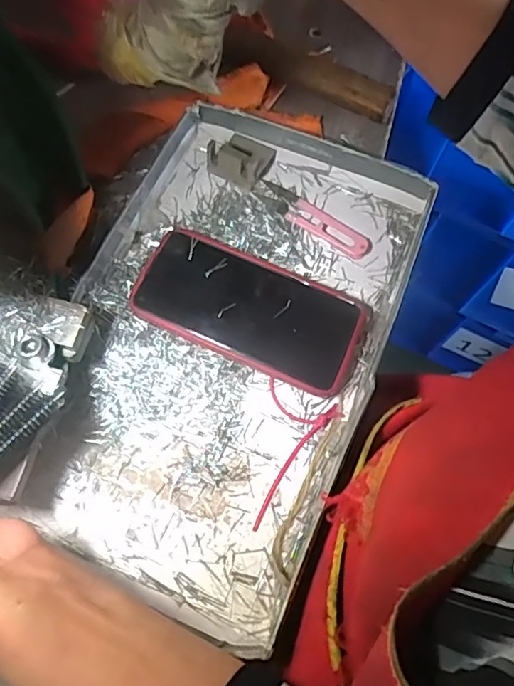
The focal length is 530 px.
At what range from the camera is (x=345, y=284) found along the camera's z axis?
408mm

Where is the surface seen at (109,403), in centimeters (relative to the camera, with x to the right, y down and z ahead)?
(-10.1, 4.1, 36.3)

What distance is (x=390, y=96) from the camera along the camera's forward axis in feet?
1.436

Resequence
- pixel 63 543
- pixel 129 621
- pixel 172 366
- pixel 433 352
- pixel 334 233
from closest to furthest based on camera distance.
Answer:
pixel 129 621
pixel 63 543
pixel 172 366
pixel 334 233
pixel 433 352

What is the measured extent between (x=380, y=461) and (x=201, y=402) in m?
0.127

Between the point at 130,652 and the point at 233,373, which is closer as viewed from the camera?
the point at 130,652

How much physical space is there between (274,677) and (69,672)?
0.142m

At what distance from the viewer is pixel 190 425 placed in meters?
0.362

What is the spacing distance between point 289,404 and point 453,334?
728mm

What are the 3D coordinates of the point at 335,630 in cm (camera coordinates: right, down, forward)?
(4.4, 16.2, 30.2)

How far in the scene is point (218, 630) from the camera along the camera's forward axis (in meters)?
0.315

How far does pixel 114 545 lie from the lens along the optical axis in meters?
0.333

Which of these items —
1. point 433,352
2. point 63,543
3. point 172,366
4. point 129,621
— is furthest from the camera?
point 433,352

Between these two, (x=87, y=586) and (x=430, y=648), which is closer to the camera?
(x=430, y=648)

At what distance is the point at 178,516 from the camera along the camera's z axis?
34.1 centimetres

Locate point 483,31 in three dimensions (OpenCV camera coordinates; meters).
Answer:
(0.111, -0.153, 0.259)

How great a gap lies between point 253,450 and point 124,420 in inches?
3.57

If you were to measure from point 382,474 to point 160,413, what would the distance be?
0.499 feet

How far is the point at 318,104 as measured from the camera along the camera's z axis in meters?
0.466

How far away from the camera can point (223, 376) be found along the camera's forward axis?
0.375 m

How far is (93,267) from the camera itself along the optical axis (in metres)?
0.380

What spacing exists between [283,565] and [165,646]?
10.7 cm

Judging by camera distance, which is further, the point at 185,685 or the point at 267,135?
the point at 267,135
